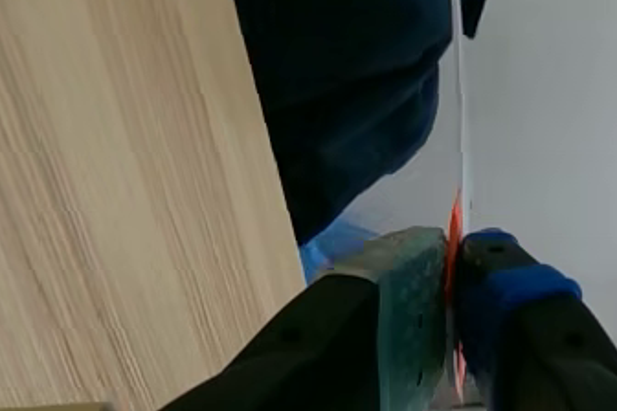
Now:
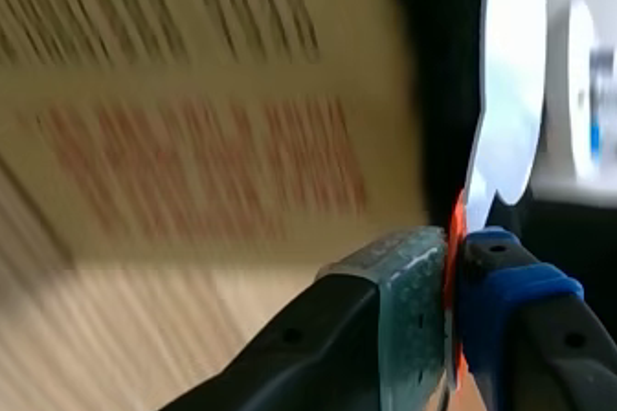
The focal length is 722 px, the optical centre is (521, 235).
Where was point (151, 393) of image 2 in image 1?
out of view
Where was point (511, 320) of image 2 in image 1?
on the gripper
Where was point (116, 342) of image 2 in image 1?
out of view
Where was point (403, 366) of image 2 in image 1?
on the gripper
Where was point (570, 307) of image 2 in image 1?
on the gripper
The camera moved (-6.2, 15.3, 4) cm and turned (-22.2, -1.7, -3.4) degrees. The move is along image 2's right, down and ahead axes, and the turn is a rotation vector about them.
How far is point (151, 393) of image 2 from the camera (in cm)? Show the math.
Same point in image 1: out of view, so can't triangulate
Estimated depth: about 20.9 cm
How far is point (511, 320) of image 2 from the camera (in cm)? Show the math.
Same point in image 1: it moves with the camera, so can't triangulate
Estimated depth: about 8.7 cm
